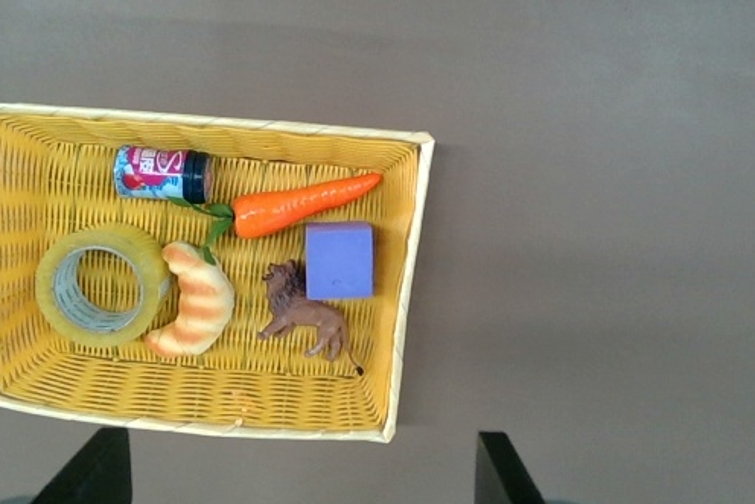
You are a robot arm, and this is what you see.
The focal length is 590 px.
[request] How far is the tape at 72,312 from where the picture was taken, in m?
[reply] Depth: 0.547 m.
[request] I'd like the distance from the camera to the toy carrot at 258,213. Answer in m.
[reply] 0.540 m or so.
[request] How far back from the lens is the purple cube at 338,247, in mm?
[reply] Depth: 525 mm.
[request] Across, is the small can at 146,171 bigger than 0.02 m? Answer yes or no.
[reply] yes
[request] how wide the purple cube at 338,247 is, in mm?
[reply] Somewhere near 58 mm.
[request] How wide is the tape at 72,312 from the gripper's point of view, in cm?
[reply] About 11.9 cm across.
